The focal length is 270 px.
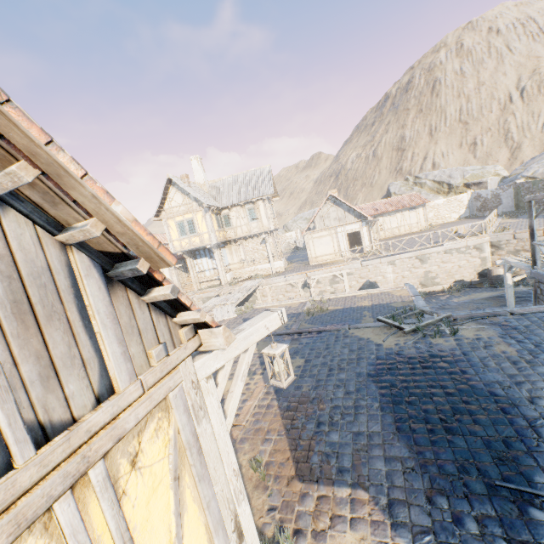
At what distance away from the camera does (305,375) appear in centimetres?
732

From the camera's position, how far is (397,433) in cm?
482

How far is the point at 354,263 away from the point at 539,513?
61.2ft

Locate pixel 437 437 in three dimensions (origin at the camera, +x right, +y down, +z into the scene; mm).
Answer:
(2766, 2766, 4551)

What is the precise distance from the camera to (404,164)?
6262cm

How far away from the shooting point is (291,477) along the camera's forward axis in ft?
14.6

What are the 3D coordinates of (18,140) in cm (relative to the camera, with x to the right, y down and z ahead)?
(-117, -61, 125)

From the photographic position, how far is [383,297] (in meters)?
12.1

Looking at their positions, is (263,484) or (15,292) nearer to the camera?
(15,292)

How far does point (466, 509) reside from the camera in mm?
3441

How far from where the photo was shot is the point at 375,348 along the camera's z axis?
7.88 metres

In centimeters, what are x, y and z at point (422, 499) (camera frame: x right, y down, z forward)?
(203, 307, 367)

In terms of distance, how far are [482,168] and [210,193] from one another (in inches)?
1424

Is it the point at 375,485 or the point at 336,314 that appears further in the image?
the point at 336,314

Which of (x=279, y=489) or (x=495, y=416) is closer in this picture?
(x=279, y=489)

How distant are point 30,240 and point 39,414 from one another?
37.3 inches

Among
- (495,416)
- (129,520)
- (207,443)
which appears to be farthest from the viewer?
(495,416)

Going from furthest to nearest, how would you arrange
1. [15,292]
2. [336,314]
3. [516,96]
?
[516,96] → [336,314] → [15,292]

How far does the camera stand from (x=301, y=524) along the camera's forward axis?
3.72m

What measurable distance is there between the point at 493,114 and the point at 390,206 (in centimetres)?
4587

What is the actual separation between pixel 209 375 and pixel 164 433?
0.67 meters

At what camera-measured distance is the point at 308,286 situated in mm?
22250

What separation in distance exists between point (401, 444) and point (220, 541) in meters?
3.41
